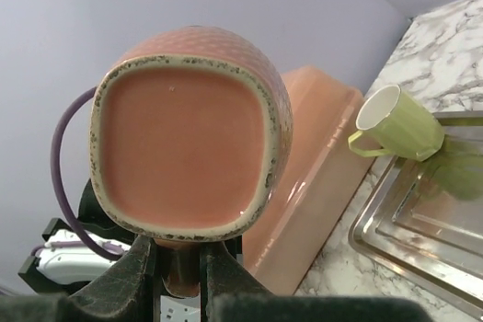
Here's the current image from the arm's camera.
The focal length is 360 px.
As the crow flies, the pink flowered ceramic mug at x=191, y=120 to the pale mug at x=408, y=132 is 53.0 cm.
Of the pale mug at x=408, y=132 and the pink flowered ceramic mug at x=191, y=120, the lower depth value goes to the pink flowered ceramic mug.
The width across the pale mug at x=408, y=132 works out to 12.5 cm.
